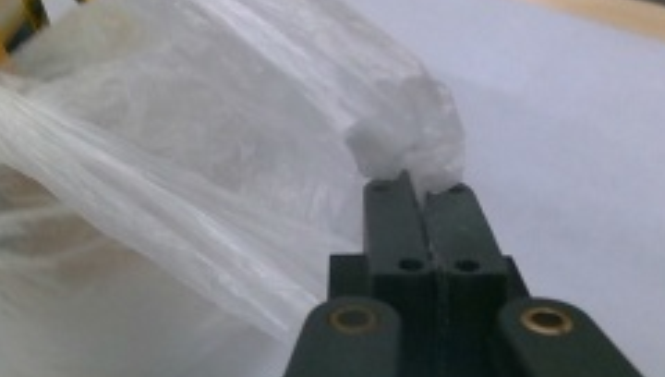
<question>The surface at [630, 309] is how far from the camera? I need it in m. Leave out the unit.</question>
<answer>0.211</answer>
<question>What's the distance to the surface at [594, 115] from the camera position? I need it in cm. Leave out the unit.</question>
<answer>28.1</answer>
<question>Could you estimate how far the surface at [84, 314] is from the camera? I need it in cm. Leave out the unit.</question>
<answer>22.8</answer>
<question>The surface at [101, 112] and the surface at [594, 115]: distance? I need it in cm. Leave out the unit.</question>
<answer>22.0</answer>
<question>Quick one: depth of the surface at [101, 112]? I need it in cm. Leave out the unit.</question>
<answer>17.0</answer>
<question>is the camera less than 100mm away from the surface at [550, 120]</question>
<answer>no</answer>
